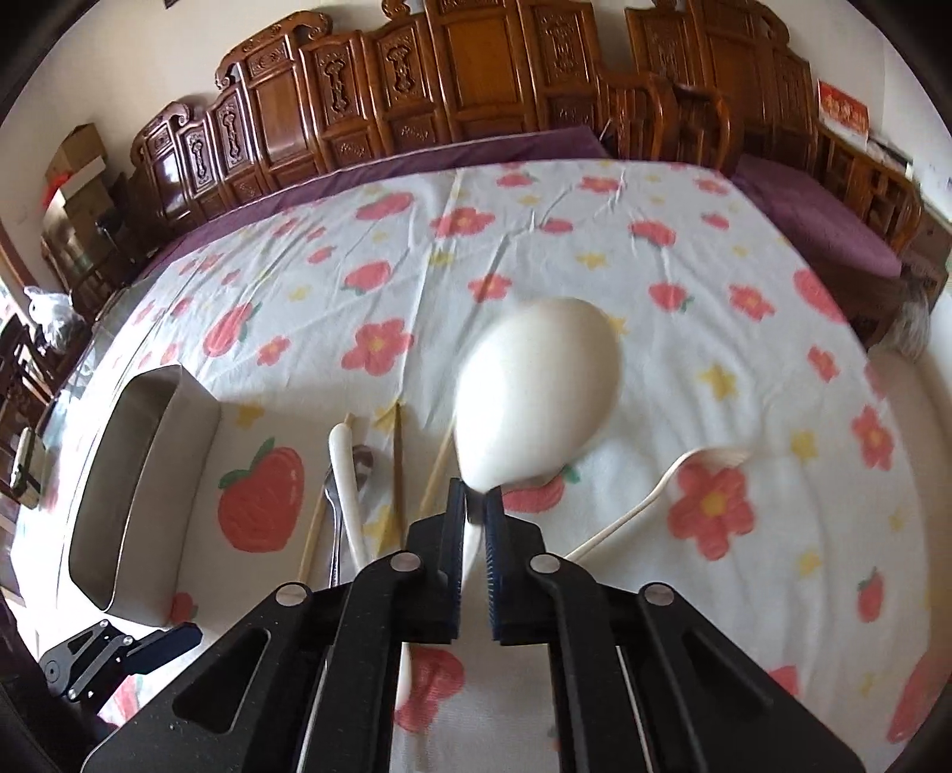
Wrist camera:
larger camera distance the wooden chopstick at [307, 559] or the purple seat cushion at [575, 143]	The purple seat cushion
